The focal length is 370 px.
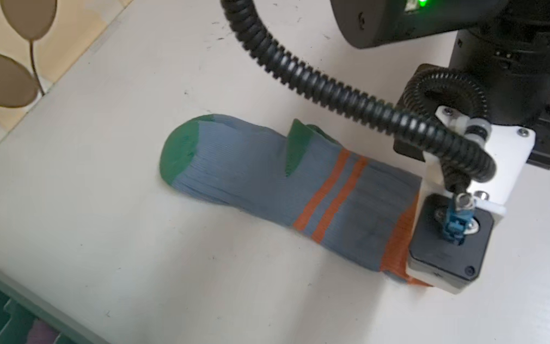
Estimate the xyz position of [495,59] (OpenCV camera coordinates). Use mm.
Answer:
(110, -52, 172)

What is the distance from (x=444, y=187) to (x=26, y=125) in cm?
57.1

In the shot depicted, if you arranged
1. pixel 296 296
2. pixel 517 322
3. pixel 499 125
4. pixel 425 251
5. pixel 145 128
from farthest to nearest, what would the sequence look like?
1. pixel 145 128
2. pixel 296 296
3. pixel 517 322
4. pixel 499 125
5. pixel 425 251

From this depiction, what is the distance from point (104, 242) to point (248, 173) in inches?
6.47

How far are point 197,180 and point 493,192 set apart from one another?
0.297 metres

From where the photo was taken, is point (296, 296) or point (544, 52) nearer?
point (544, 52)

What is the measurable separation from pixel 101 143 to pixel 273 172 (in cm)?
24.1

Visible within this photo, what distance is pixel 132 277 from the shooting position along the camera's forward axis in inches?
14.54

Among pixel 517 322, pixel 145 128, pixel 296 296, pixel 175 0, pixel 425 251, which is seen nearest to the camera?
pixel 425 251

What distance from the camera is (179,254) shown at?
0.366 meters

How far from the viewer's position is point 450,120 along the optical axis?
191 mm

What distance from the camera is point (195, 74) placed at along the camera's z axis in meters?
0.503

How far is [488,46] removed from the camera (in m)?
0.171

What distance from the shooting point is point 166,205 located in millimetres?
404

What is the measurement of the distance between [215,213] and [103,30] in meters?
0.439

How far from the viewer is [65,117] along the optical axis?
1.755 ft

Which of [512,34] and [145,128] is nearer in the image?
[512,34]

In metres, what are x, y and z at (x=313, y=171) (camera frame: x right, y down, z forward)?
(0.040, 0.000, 0.360)

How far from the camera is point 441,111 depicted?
0.642 feet

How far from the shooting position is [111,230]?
40.7cm

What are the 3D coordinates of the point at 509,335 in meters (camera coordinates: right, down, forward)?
(0.173, 0.112, 0.244)

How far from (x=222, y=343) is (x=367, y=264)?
13.7cm

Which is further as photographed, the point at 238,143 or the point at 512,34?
the point at 238,143
